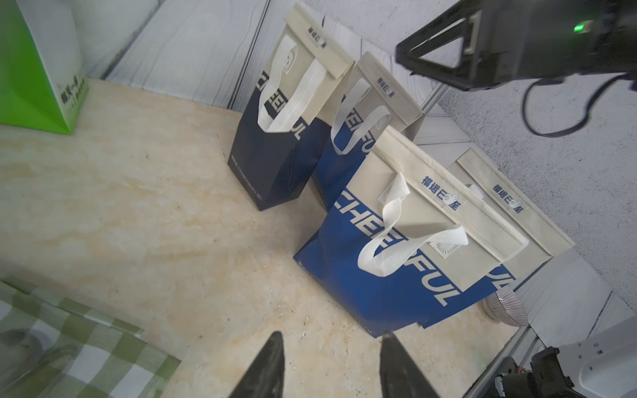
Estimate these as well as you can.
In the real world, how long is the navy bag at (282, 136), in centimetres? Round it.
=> 25
